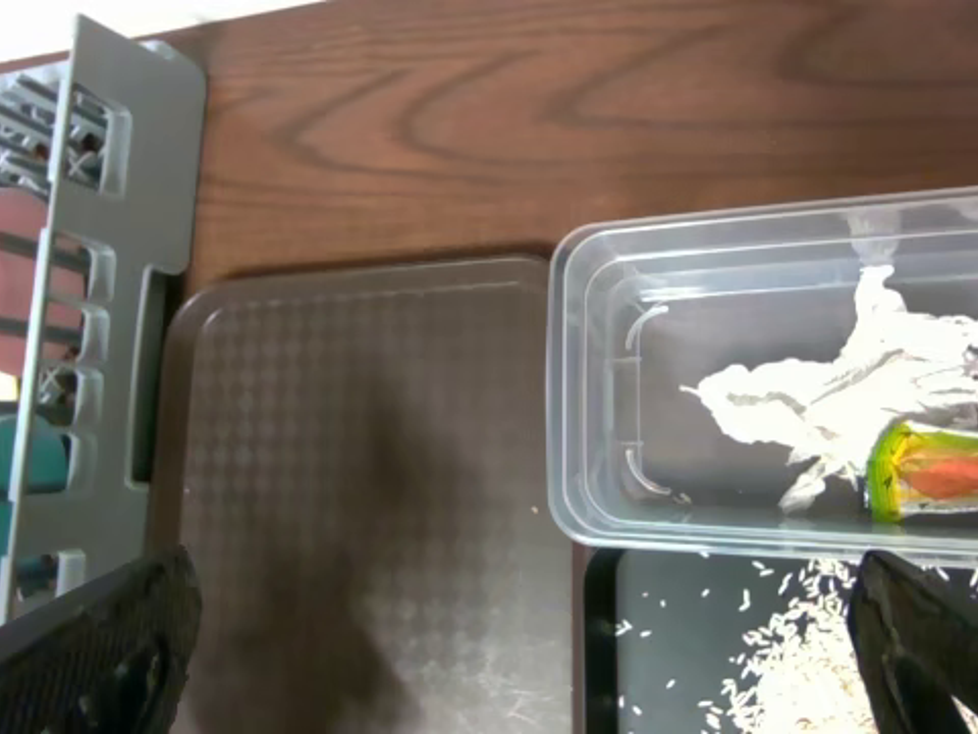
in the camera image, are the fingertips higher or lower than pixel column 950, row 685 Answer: higher
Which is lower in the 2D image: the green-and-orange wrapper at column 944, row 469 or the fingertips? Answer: the fingertips
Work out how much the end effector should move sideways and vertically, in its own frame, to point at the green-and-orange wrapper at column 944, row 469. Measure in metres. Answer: right by 0.186, down by 0.090
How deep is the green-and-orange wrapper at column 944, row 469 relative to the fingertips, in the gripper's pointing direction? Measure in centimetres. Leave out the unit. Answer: 17.1
